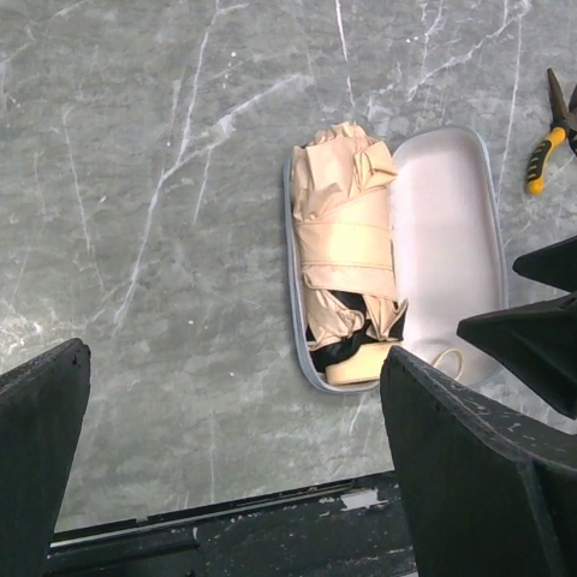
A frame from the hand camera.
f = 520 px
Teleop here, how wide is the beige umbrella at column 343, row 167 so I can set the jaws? Looks like 2.4 in.
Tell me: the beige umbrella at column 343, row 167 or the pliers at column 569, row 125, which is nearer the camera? The beige umbrella, it seems.
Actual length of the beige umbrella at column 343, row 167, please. About 6.9 in.
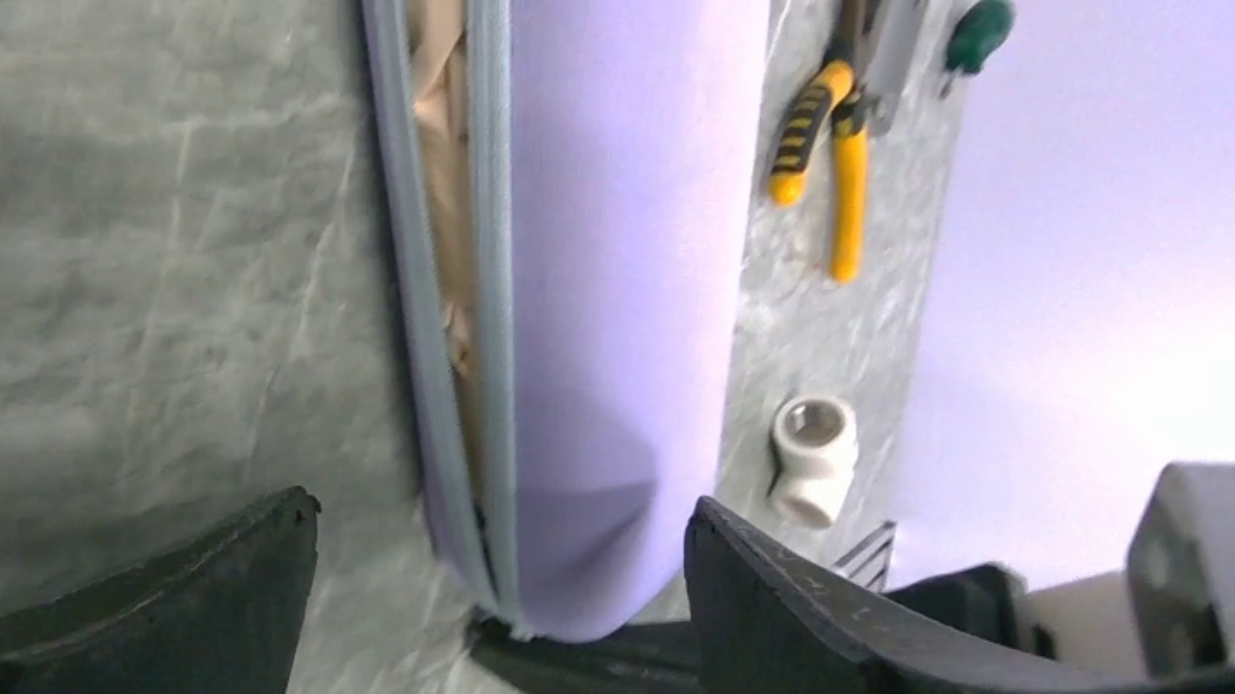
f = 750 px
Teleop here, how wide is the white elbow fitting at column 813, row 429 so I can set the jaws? Looks like 1.4 in.
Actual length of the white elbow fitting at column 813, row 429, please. About 2.8 in.
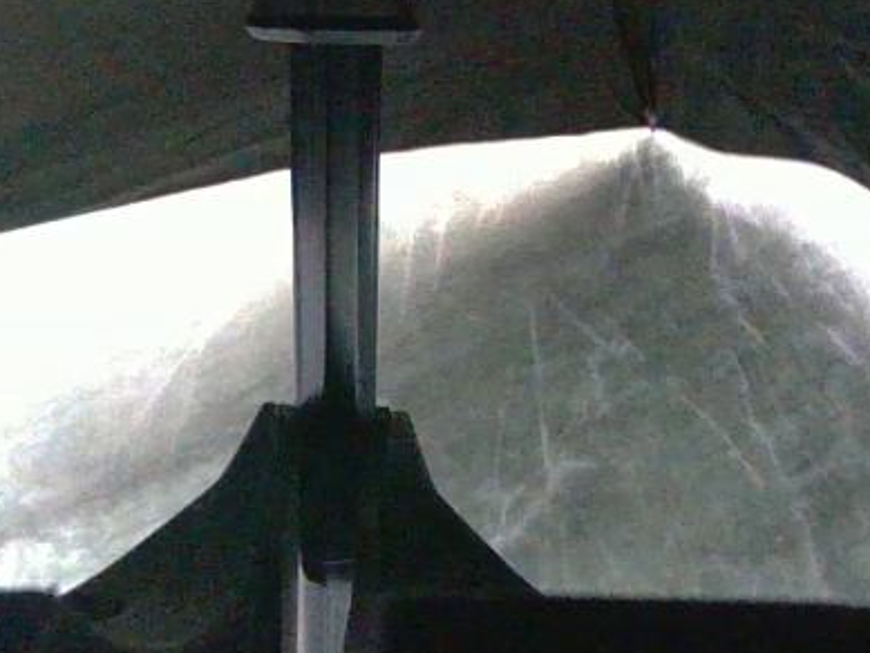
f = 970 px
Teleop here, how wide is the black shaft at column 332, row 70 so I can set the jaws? Looks like 0.4 in.
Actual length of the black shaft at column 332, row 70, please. About 1.8 in.
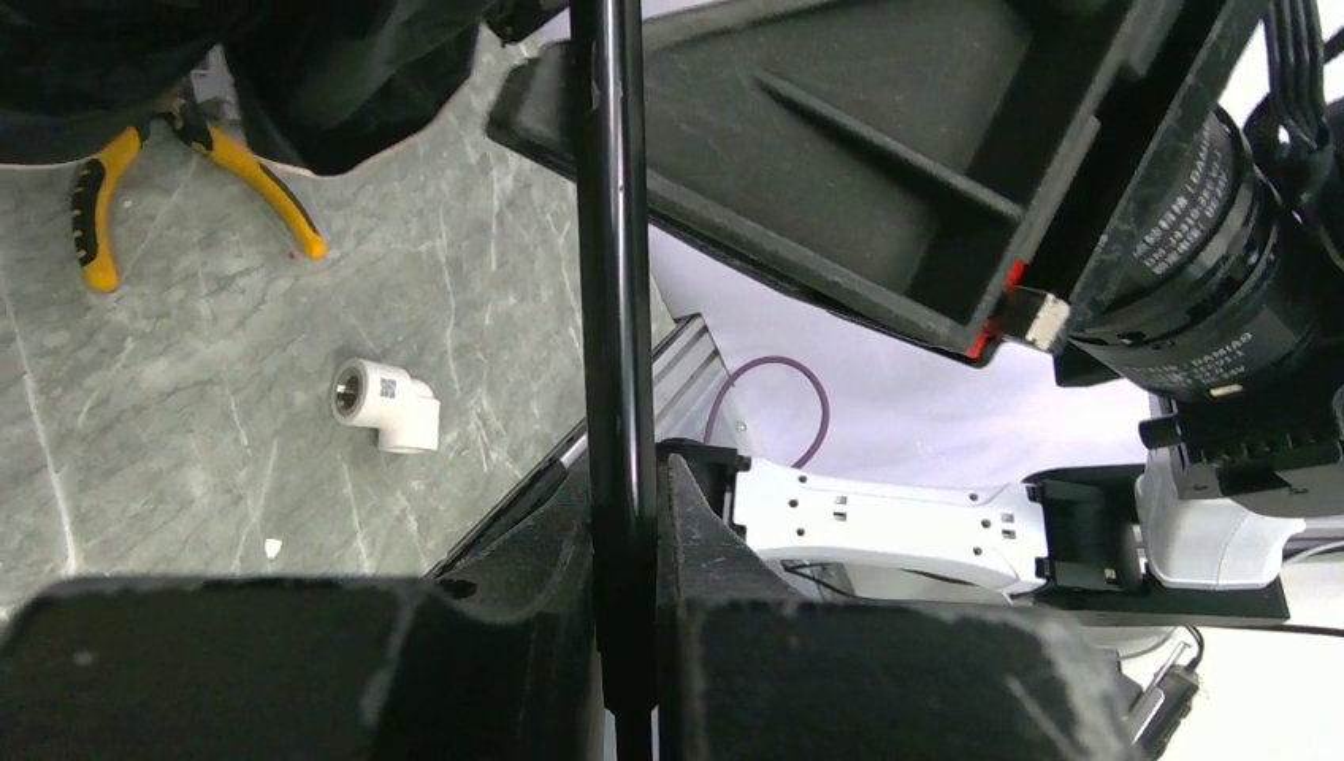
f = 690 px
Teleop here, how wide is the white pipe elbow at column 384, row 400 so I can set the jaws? Looks like 2.4 in.
